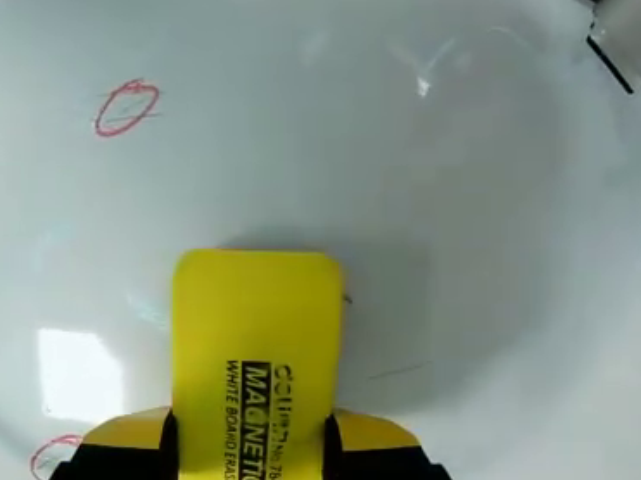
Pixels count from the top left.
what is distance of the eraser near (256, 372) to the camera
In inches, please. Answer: About 3.5 in.
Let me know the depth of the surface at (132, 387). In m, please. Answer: I'd estimate 0.114 m.
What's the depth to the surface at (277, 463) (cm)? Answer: 8.8 cm, roughly.
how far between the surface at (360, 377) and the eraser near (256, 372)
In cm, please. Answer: My estimate is 5.3 cm.
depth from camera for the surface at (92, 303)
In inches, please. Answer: 4.5 in.
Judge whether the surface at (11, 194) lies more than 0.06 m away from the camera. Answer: Yes.
